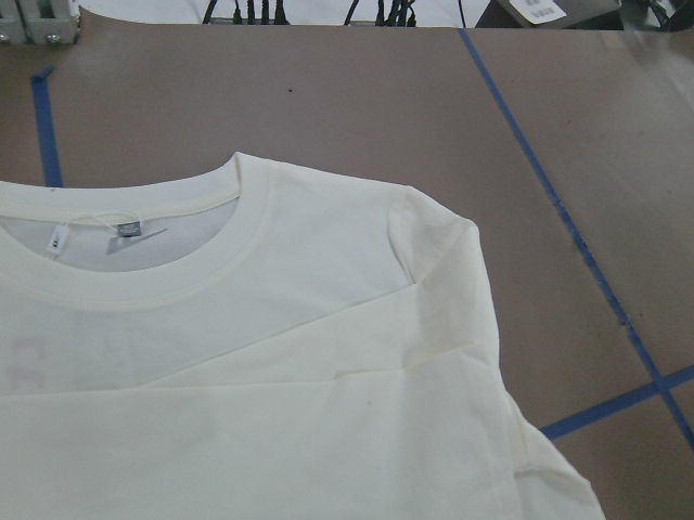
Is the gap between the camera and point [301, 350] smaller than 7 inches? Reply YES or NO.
NO
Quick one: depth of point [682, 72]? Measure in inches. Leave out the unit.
24.9
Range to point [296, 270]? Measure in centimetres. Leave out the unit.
35.5
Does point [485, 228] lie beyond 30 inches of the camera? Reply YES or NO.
NO
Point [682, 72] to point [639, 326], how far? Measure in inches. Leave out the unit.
16.0
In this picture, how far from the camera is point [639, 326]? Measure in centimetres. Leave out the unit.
42.0
